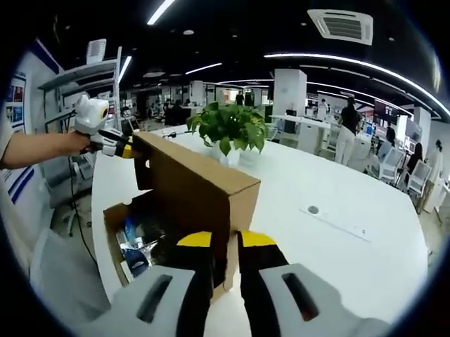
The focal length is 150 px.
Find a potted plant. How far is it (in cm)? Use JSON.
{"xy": [230, 129], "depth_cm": 59.7}
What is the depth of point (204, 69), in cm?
527.9
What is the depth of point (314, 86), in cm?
495.3
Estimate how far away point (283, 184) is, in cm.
56.1
